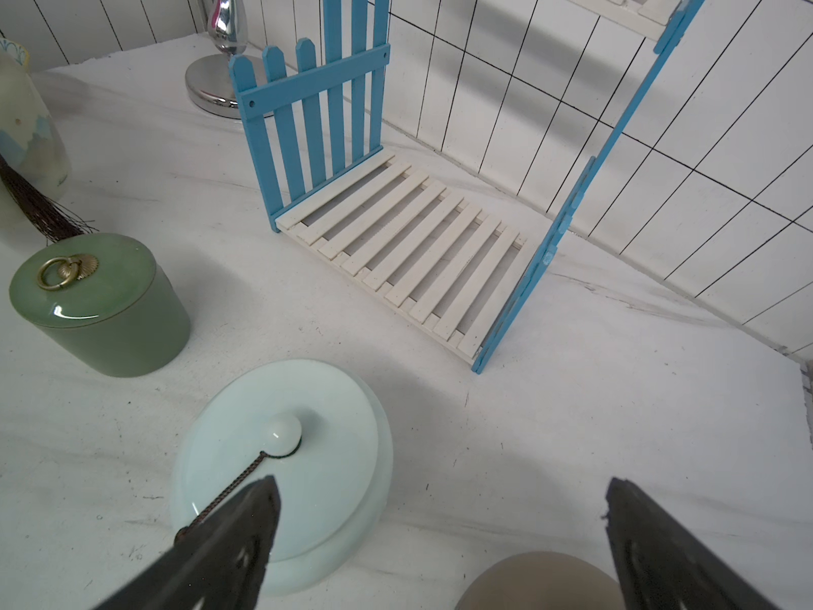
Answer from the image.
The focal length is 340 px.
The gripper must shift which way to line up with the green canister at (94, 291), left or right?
I'm going with left.
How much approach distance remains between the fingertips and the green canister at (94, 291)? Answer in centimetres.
15.2 centimetres along the approach axis.
